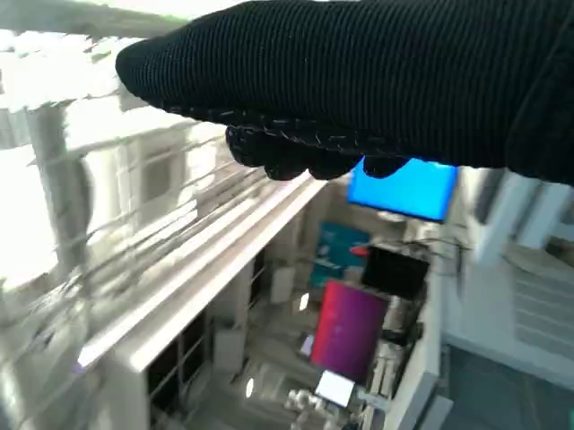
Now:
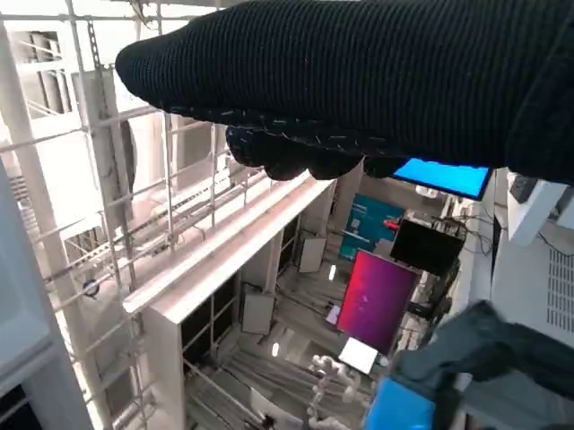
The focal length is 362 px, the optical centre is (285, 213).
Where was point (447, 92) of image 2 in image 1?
on the gripper
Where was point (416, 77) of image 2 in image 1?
on the gripper
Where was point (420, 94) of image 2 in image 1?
on the gripper
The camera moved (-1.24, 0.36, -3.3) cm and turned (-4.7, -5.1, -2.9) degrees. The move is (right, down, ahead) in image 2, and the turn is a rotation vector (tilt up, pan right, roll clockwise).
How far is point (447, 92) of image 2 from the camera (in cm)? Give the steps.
Same point in image 1: it moves with the camera, so can't triangulate
Estimated depth: about 5.6 cm
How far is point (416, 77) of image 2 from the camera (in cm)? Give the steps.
Same point in image 1: it moves with the camera, so can't triangulate
Estimated depth: about 5.7 cm
